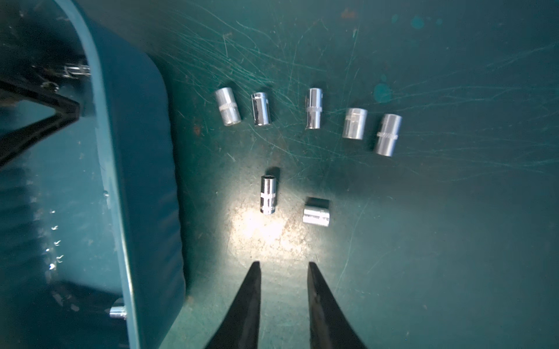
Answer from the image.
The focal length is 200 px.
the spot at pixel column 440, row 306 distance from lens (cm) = 15
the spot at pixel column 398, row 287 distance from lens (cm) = 15
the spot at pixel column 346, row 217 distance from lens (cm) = 15
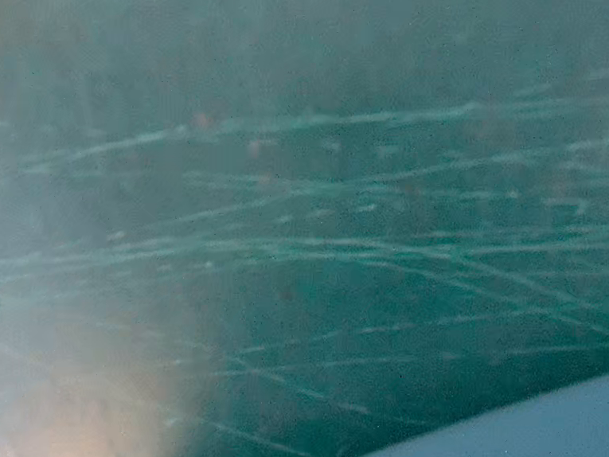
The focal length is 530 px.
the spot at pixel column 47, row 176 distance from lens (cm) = 8
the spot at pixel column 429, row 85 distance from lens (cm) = 7
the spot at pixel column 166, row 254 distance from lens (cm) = 8
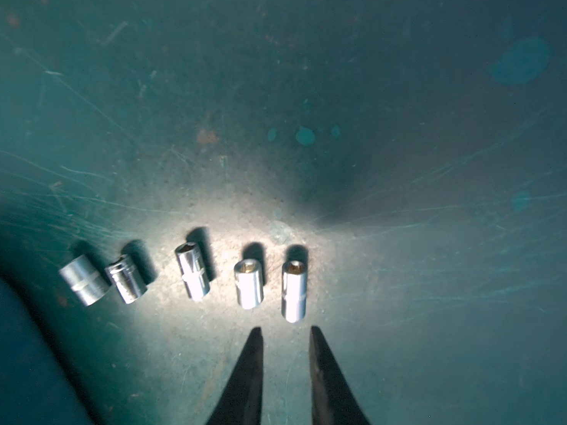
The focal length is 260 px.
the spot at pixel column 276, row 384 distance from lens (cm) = 16
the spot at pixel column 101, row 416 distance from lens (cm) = 18
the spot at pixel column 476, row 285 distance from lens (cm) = 13
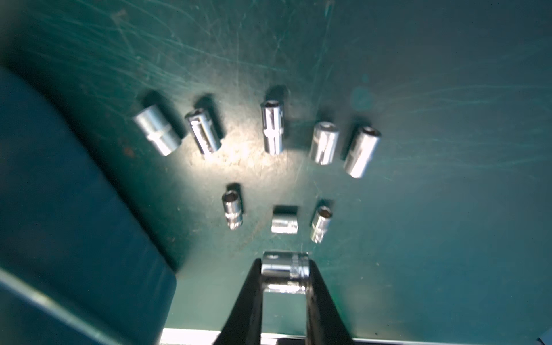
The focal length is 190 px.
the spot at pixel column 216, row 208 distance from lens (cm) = 14
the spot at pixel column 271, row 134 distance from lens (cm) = 10
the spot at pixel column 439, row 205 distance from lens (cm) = 14
